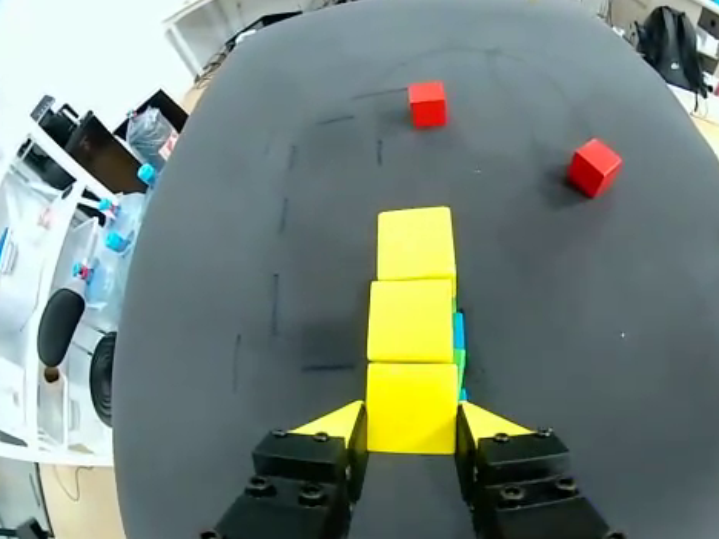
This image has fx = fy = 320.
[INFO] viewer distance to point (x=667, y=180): 19 cm
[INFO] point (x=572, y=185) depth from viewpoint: 21 cm
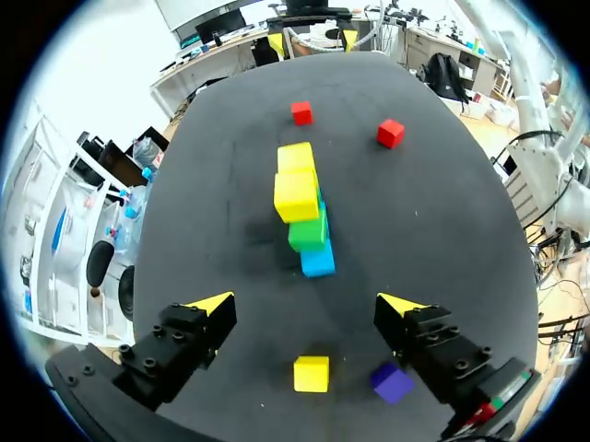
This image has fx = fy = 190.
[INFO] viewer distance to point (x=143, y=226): 28 cm
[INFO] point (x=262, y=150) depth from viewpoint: 30 cm
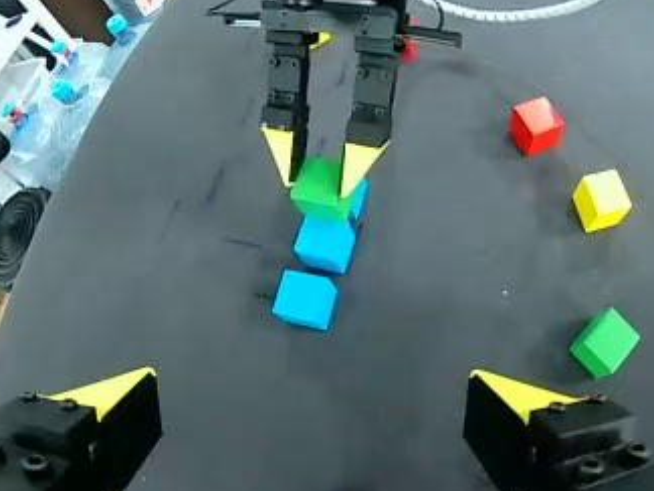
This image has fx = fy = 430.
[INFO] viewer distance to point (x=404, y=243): 30 cm
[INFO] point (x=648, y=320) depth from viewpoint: 23 cm
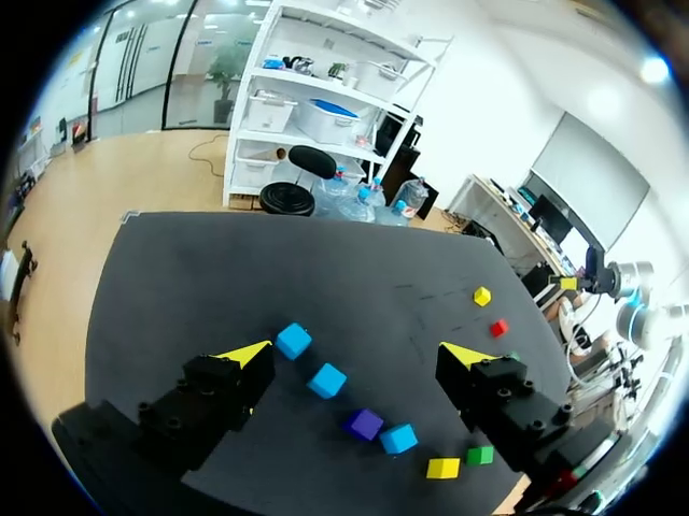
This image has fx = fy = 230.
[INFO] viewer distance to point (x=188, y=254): 28 cm
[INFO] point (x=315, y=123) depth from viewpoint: 123 cm
